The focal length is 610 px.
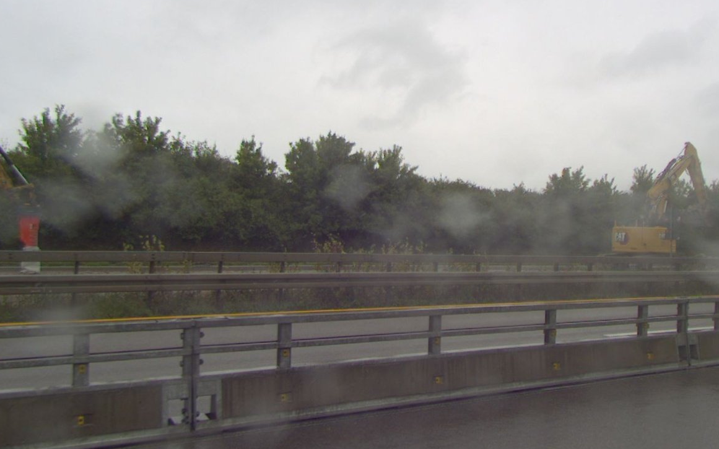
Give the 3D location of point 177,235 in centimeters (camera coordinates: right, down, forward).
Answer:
(-1078, 60, 3666)

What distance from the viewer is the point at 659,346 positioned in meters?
7.16

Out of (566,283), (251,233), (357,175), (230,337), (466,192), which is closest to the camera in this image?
(230,337)

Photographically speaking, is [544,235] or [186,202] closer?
[186,202]

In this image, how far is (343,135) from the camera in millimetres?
42244

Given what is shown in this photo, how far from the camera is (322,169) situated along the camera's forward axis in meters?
39.9

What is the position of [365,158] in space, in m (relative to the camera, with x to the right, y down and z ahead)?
(0.44, -4.58, 43.89)

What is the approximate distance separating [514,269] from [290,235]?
24.2m

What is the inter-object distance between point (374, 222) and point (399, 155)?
21.1ft

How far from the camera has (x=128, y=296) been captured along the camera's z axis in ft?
37.9

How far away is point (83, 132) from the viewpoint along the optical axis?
34543mm

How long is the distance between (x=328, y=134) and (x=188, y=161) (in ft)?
29.8

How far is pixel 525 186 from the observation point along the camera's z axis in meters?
51.2

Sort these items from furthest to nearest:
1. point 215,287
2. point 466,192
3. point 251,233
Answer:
point 466,192
point 251,233
point 215,287

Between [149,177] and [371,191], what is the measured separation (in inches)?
578

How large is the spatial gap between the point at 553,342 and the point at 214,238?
33.0 meters

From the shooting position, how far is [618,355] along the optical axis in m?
6.81

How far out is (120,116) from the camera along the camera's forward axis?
35.8 metres

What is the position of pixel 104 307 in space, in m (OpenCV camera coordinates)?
(-4.63, 1.45, 11.25)

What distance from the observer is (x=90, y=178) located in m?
34.0

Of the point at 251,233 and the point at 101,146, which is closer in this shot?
the point at 101,146

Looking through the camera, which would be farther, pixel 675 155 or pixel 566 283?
pixel 675 155

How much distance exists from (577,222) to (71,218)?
39.1 meters
